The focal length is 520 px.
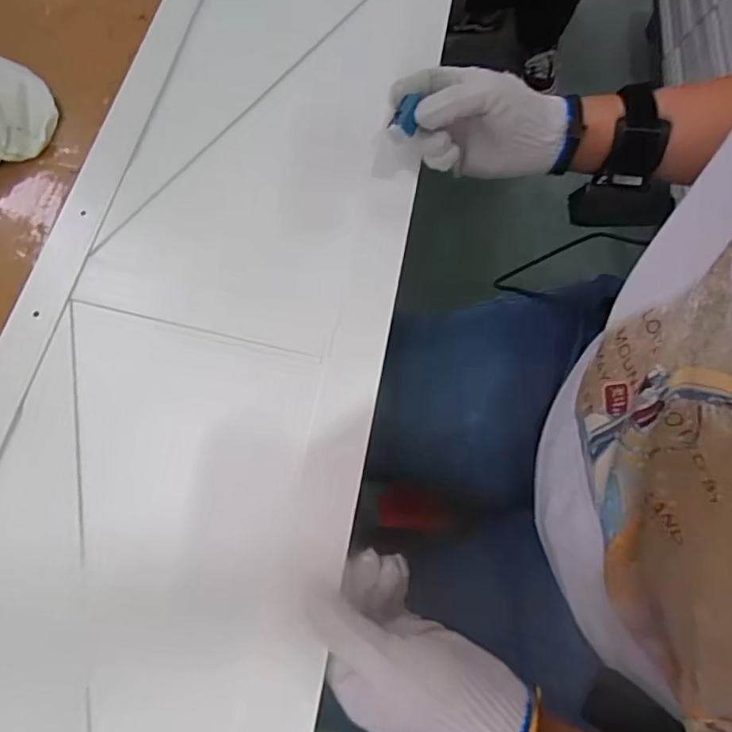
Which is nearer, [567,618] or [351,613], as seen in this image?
[351,613]

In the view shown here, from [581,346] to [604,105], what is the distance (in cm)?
19.2

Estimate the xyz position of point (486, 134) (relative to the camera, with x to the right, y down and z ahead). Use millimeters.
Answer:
(93, -189, 402)

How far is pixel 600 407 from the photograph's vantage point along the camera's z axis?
332 millimetres

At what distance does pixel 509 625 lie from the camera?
456mm

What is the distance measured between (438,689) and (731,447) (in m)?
0.196

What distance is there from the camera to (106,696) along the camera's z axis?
35.1cm

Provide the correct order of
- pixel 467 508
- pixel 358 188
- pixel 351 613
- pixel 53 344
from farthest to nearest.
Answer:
pixel 467 508, pixel 358 188, pixel 53 344, pixel 351 613

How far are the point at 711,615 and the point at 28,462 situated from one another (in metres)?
0.406

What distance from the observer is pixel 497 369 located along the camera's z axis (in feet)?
1.552

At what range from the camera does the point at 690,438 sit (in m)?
0.284

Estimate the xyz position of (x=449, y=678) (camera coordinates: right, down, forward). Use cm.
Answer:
(4.1, 16.6, 33.2)

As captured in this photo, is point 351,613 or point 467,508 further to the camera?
point 467,508

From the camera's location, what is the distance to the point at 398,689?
325 millimetres

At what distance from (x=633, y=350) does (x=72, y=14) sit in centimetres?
62.9

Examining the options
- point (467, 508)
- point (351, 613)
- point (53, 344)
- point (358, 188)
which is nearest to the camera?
point (351, 613)

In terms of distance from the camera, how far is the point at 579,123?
1.294 ft

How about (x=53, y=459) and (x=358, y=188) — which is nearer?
(x=53, y=459)

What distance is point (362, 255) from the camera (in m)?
0.424

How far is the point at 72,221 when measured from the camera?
400 millimetres

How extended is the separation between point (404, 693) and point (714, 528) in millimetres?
181

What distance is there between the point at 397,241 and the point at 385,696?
0.991 ft

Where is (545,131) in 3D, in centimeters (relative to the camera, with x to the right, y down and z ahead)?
(13.7, -18.7, 39.7)
